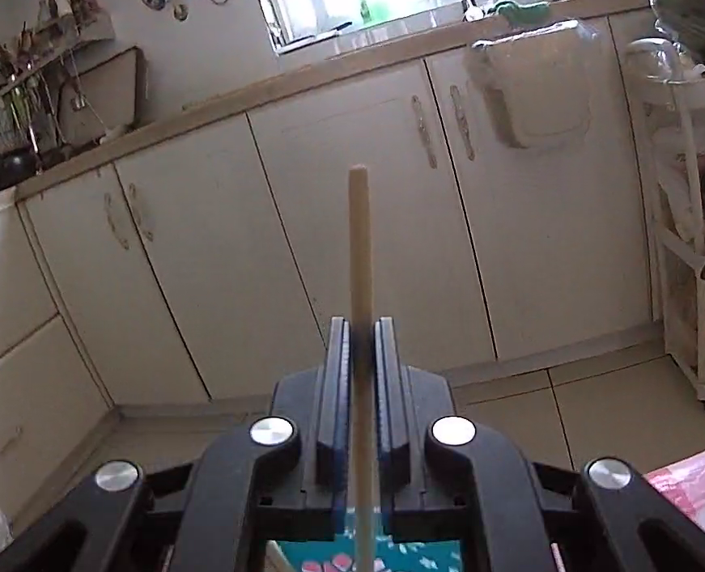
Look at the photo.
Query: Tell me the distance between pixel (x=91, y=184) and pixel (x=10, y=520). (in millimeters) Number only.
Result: 875
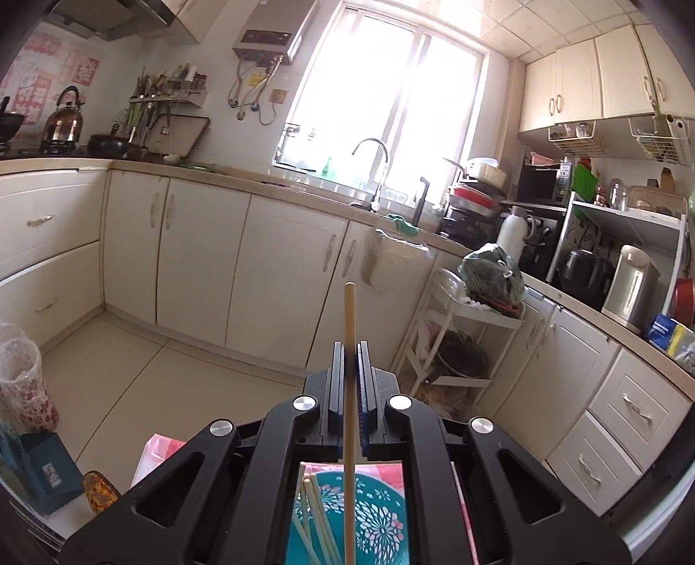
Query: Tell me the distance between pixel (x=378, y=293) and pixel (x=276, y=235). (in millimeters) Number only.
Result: 446
